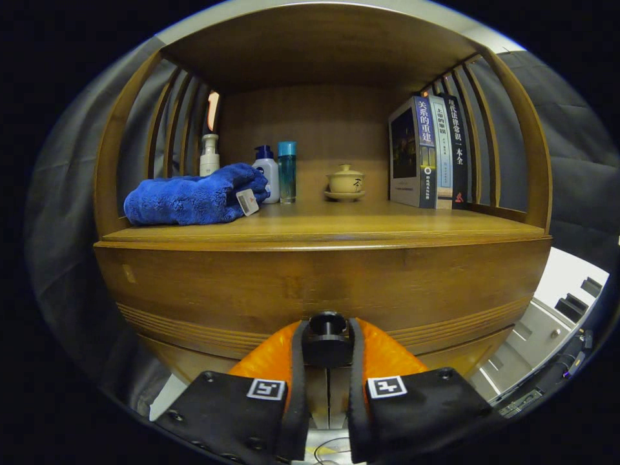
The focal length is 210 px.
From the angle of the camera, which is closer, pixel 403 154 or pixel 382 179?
pixel 403 154

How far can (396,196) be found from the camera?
443mm

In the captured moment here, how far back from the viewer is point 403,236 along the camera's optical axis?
14.6 cm

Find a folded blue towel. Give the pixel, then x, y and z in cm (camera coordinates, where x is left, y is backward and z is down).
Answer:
(191, 196), at (12.7, -19.8, -4.4)

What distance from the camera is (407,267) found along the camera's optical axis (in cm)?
14.7

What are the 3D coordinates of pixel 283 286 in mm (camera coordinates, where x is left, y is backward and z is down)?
(21, -154, 46)

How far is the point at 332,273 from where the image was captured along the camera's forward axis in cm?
15.0

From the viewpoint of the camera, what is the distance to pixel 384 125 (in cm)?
46.4

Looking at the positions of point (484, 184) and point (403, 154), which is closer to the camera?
point (484, 184)

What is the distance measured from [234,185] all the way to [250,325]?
7.31 inches

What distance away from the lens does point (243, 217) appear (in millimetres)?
253

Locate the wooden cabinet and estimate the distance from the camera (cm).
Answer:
(324,285), 15.2 cm

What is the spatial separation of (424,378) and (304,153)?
0.533 meters

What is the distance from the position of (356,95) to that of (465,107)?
0.299 meters

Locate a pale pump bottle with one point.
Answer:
[209, 154]

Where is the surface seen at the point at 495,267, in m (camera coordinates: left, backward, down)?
(-0.179, -0.144, 0.037)

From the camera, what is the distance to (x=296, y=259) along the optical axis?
149 millimetres

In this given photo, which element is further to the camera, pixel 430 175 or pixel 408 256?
pixel 430 175

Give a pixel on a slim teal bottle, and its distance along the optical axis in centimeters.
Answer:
(287, 171), 42.8 centimeters

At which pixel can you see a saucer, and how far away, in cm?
(345, 196), 43.2 cm

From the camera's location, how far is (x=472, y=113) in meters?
0.237

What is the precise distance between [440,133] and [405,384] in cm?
40.5

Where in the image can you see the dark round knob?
(327, 335)
